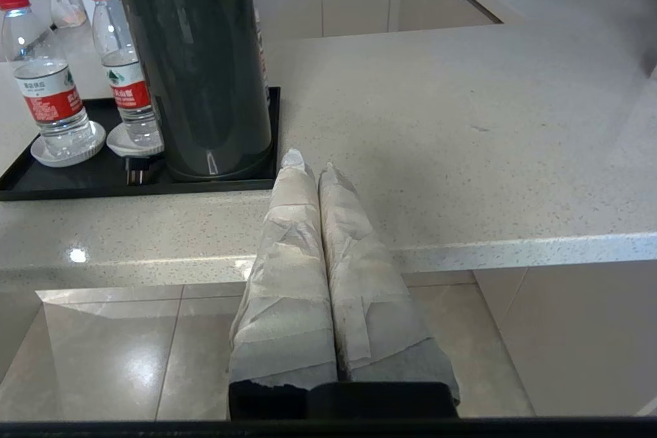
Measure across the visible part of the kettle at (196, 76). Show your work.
Real size ≈ 12.2 cm
Endpoints: (149, 88), (264, 60)
Size in pixels = √((264 - 149)² + (88 - 60)²) = 118 px
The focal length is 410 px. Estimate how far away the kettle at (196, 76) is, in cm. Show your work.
Depth = focal length · real size / size in pixels = 410 · 12.2 / 118 = 42.4 cm
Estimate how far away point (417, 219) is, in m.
0.418
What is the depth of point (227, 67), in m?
0.408
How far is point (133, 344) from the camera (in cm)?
132.1
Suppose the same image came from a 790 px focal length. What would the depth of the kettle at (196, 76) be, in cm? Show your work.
Depth = focal length · real size / size in pixels = 790 · 12.2 / 118 = 81.7 cm
